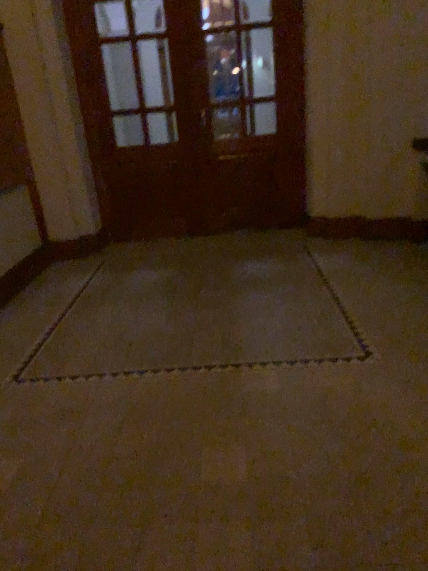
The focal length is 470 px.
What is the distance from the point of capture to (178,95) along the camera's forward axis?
498 cm

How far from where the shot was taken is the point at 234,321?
3299 millimetres

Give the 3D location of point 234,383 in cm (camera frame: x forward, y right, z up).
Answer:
(258, 11, -57)

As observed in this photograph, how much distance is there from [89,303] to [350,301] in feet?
6.74

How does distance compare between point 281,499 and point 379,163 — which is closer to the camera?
point 281,499

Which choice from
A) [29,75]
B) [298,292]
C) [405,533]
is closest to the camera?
[405,533]

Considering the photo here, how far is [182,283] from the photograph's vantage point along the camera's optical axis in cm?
410

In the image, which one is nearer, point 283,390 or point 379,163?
point 283,390

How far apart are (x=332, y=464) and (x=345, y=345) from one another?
1016 mm

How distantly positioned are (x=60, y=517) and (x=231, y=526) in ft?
2.17

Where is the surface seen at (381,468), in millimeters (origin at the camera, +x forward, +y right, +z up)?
(1902, 678, -762)

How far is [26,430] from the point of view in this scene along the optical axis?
2.34 m

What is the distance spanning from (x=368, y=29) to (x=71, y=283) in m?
3.51

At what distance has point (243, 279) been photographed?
4.08 m

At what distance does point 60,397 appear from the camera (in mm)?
2590

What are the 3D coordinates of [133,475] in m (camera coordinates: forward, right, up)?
(1.98, -0.33, -0.82)

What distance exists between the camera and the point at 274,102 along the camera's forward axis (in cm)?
497

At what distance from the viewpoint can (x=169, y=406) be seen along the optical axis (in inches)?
95.8

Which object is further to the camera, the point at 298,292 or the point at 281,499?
the point at 298,292

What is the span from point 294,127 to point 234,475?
3968 mm

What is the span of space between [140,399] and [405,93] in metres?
3.59

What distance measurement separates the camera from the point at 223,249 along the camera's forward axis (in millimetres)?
4930

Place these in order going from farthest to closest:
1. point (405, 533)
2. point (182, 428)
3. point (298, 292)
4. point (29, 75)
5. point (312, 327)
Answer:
point (29, 75), point (298, 292), point (312, 327), point (182, 428), point (405, 533)
